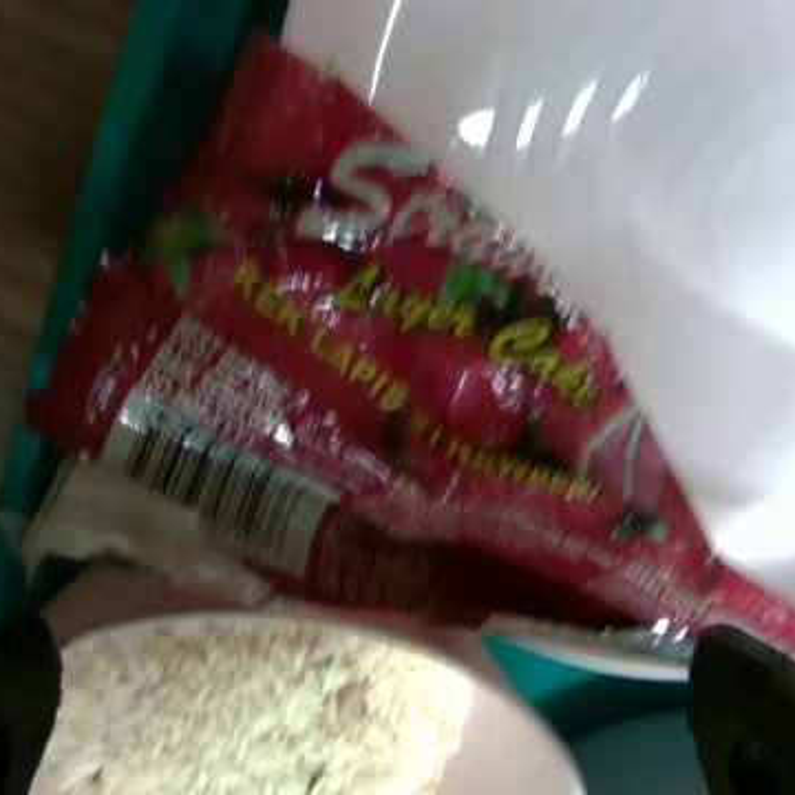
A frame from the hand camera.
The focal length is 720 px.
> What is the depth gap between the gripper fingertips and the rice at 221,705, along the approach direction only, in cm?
3.3cm ahead.
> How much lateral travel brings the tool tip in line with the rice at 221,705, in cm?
3.1cm left, more or less.
